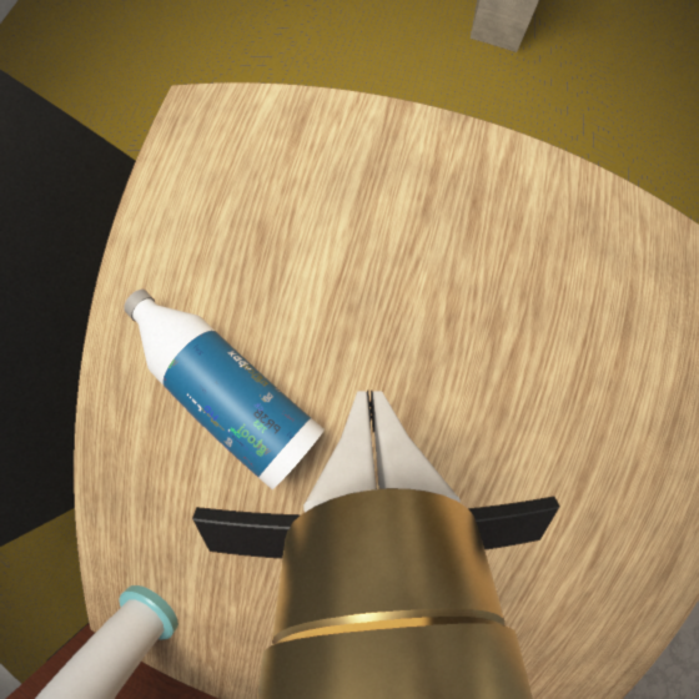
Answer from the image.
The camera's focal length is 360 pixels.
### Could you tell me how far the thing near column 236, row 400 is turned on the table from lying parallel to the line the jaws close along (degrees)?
41°.

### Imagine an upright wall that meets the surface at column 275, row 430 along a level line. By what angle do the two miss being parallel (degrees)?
58°.

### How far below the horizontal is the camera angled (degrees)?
85°.

